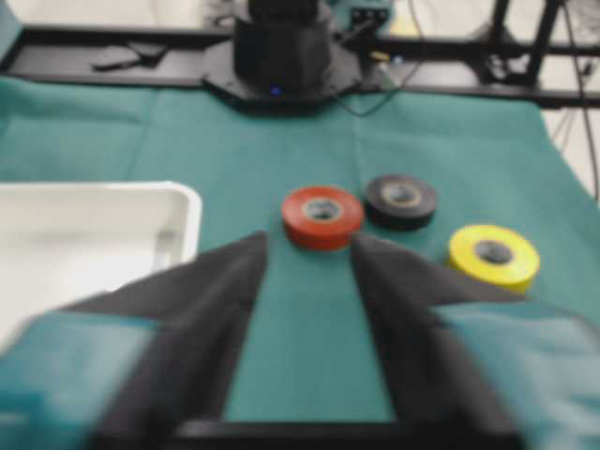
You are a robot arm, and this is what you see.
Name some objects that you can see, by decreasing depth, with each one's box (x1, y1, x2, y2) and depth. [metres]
- black tape roll: [366, 175, 437, 231]; 0.556 m
- red tape roll: [282, 187, 364, 251]; 0.539 m
- white plastic tray: [0, 183, 202, 353]; 0.505 m

